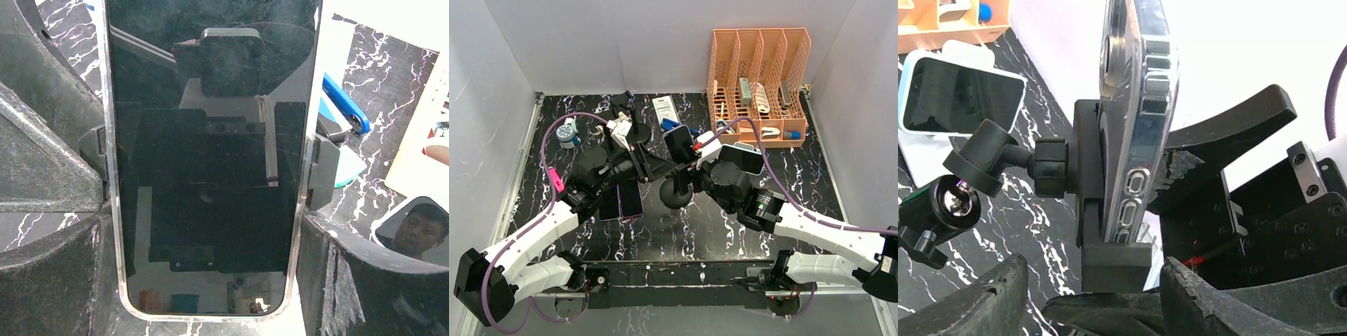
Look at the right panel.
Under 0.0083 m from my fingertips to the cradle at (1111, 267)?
no
